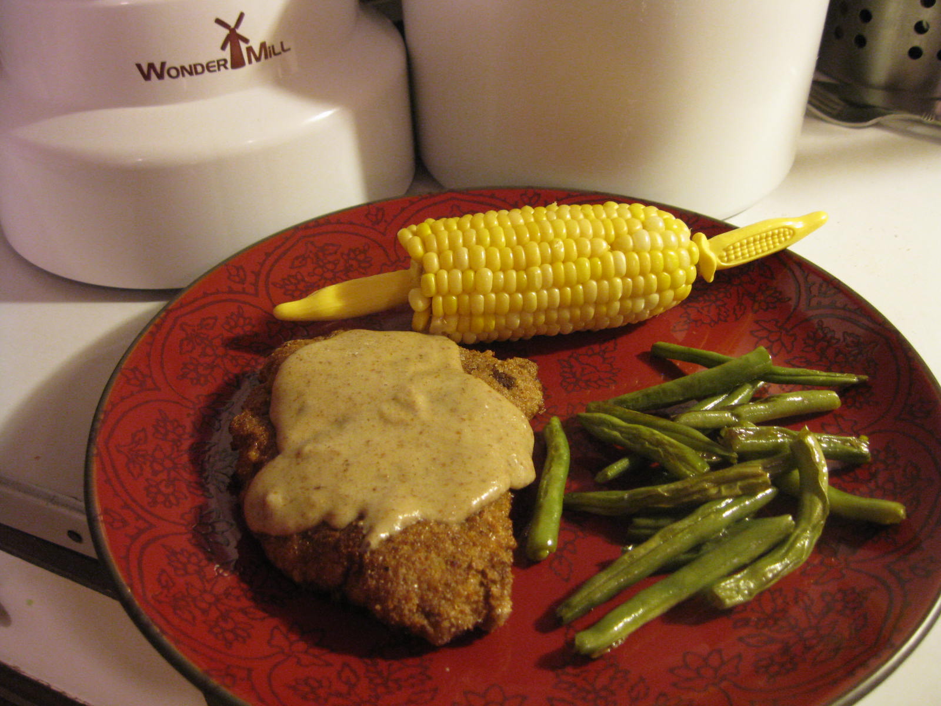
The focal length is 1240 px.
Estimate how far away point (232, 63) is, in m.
0.465
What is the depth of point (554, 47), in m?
0.474
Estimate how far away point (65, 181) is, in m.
0.461
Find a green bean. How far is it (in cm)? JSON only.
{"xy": [682, 583], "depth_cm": 39.1}
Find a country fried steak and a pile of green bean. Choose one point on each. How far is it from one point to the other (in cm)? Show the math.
Country fried steak: at (411, 556), depth ~ 38.7 cm
Pile of green bean: at (704, 487), depth ~ 41.0 cm
Difference in the image plane ~ 9.8 cm
Depth difference = 41.0 - 38.7 = 2.3 cm
Total distance = sqrt(difference in the image plane**2 + depth difference**2) = sqrt(9.8**2 + 2.3**2) = 10.1 cm
